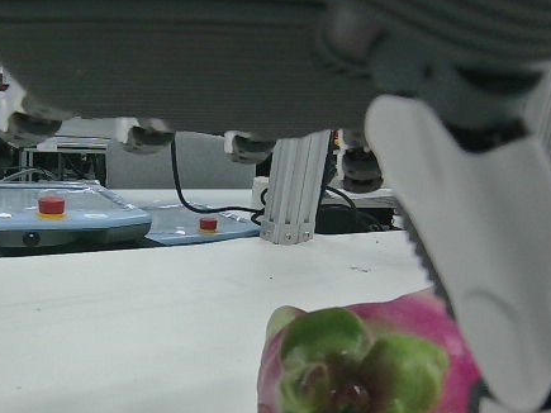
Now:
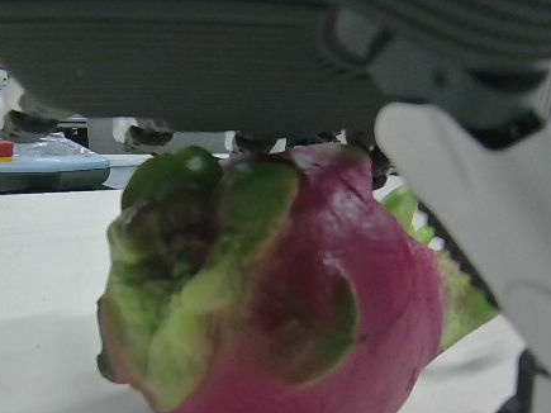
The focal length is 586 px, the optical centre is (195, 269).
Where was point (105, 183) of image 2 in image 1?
[147, 235]
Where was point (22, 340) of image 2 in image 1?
out of view
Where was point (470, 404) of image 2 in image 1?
out of view
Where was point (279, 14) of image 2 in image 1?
on the gripper
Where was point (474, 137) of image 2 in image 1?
on the gripper
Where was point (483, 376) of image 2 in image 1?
out of view
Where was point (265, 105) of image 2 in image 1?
on the gripper
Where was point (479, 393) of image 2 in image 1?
out of view
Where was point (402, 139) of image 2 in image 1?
on the gripper
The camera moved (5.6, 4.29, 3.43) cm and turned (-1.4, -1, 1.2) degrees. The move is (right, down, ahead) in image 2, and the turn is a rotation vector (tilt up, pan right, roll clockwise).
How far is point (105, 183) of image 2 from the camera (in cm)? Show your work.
In image 1: (147, 235)
Lens distortion: small
Without the rotation = (147, 235) rotated by (1.4, 1, -1.2) degrees = (156, 222)
Shift in x = 156 - 105 = 51 px
Pixels from centre = 156 - 195 = -39 px
Depth = (focal length * move right - pixels from centre * move ahead) / shift = (586 * 5.6 - (-39) * 3.43) / 51 = (3281.6 - (-133.77)) / 51 = 3415.37 / 51 = 67.0 cm
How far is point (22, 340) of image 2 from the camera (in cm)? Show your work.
In image 1: out of view, so can't triangulate
Depth ≈ 28.3 cm
